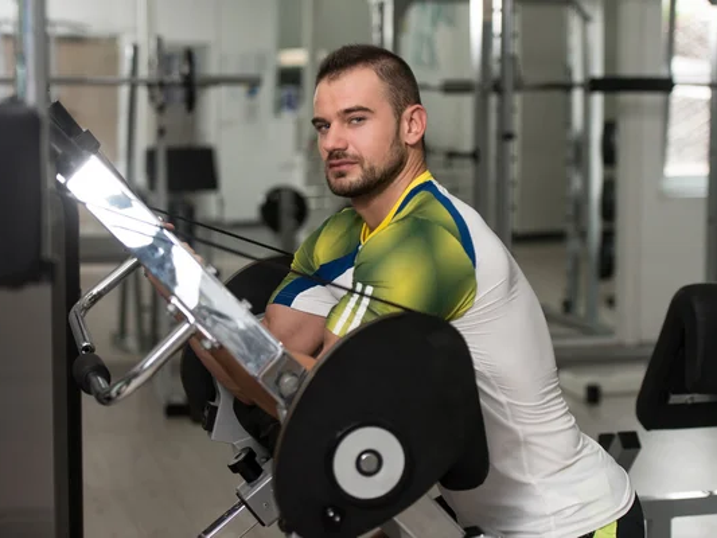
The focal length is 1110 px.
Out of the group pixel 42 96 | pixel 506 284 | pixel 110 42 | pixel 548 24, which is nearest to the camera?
pixel 506 284

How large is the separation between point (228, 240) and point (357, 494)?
3.94 metres

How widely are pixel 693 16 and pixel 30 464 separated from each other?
14.9ft

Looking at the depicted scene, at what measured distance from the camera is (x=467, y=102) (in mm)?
5611

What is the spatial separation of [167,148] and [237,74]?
544mm

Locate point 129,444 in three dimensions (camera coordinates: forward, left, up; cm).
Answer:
(357, 74, -57)

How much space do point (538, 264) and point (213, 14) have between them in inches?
135

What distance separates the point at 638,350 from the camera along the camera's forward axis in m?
4.84

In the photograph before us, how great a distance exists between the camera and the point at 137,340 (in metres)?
5.00

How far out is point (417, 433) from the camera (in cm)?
126

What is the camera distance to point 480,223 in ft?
4.77

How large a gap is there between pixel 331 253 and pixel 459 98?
4024 millimetres

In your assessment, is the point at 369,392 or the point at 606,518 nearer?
the point at 369,392

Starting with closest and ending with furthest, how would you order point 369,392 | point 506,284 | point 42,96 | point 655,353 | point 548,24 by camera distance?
point 369,392
point 506,284
point 655,353
point 42,96
point 548,24

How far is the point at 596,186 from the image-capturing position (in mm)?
5214

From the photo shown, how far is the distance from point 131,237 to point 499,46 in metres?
3.32

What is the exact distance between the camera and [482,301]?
145 cm

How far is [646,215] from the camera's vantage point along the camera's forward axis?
16.8 ft

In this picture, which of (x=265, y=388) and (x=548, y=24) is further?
(x=548, y=24)

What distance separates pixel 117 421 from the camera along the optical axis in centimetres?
387

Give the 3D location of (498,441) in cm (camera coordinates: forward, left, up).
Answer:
(152, -19, -24)

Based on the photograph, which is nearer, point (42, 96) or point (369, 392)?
point (369, 392)

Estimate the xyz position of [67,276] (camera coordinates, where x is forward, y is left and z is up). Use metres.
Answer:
(1.68, 0.44, -0.01)
